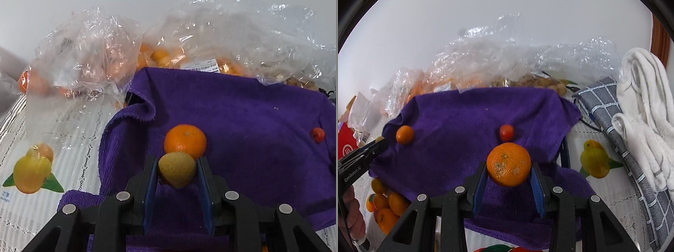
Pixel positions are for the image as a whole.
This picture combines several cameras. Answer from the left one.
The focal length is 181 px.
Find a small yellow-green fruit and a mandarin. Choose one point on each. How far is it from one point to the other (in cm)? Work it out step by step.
Small yellow-green fruit: at (176, 172), depth: about 10.5 cm
Mandarin: at (185, 141), depth: about 15.9 cm
Gap across the image: about 1.4 cm
Depth gap = 15.9 - 10.5 = 5.4 cm
Distance = sqrt(gap across the image^2 + depth gap^2) = sqrt(1.4^2 + 5.4^2) = 5.6 cm
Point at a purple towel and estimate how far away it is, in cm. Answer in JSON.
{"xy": [252, 112], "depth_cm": 23.8}
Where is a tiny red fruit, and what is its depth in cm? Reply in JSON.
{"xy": [318, 134], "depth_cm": 19.4}
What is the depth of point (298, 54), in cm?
25.6
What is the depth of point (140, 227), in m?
0.065
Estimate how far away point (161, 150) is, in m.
0.179
